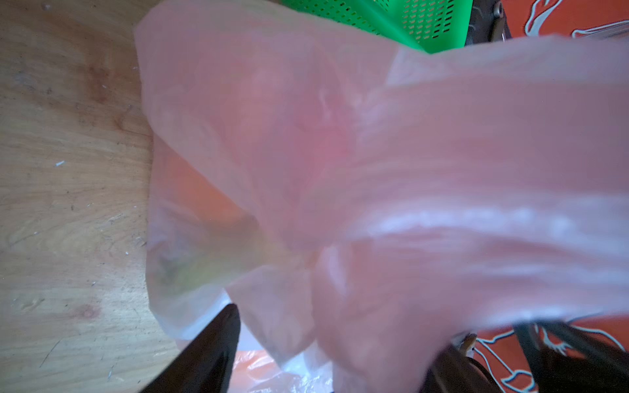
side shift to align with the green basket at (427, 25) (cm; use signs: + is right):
15.0
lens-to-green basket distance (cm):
29.9
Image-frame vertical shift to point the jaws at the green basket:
up
